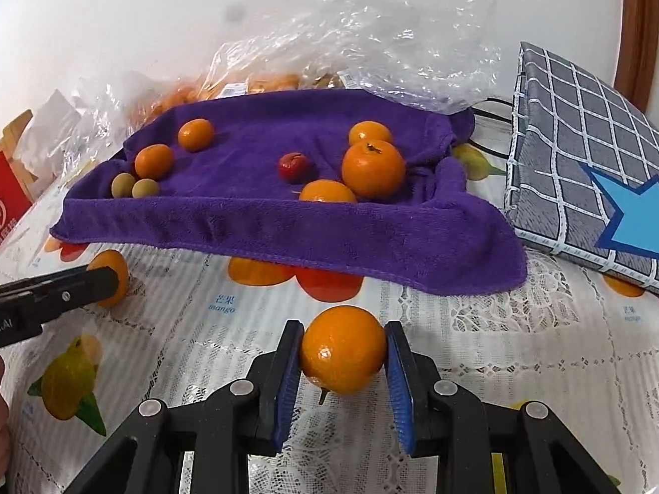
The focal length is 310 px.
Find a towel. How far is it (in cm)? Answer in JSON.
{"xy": [436, 239], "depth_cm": 14.4}
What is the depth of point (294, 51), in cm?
36.7
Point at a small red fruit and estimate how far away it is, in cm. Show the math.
Position in the image: (294, 167)
Opposite edges: (278, 171), (310, 163)
Span in pixels = √((310 − 278)² + (171 − 163)²) = 33 px
True span ≈ 2.5 cm
Distance = focal length × true span ÷ span in pixels = 310 × 2.5 ÷ 33 = 23.5 cm
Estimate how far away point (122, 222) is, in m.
0.187
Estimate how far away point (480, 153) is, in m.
0.261
